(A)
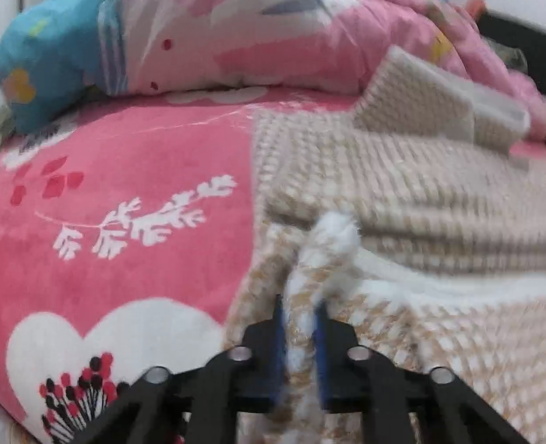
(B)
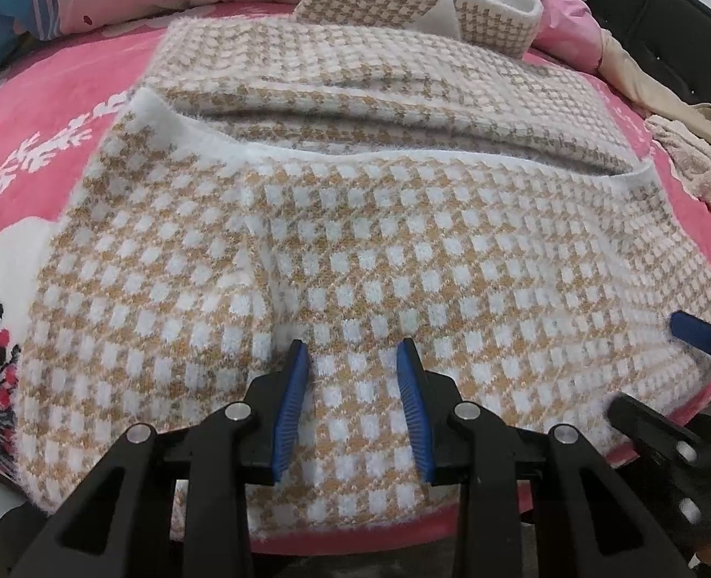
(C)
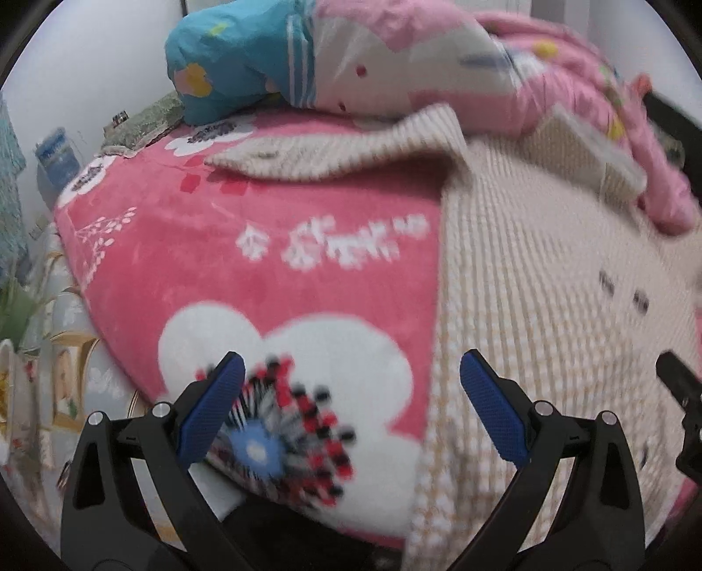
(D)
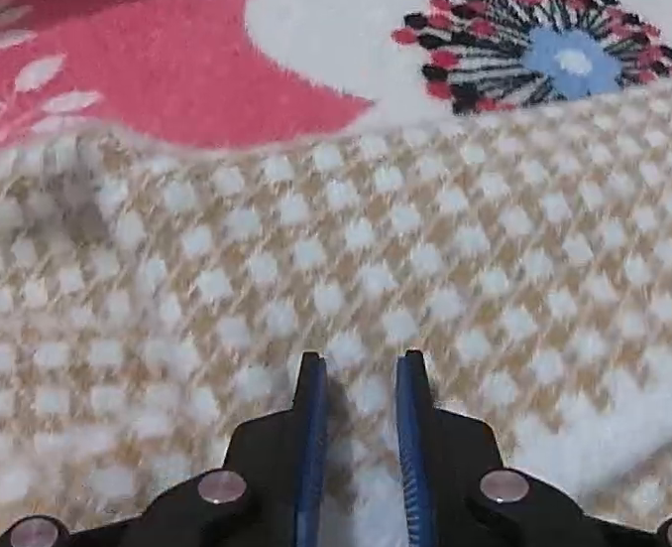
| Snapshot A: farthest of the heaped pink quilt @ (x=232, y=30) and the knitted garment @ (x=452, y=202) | The heaped pink quilt. |
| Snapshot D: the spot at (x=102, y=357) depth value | 0.127 m. |
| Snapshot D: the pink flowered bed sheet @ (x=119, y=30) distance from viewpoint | 0.221 m. |
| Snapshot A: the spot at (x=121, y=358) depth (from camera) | 0.132 m. |
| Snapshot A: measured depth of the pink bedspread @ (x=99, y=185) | 0.255 m. |
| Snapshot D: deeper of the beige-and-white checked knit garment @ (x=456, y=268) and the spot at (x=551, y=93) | The spot at (x=551, y=93). |
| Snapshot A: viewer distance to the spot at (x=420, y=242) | 0.166 m. |
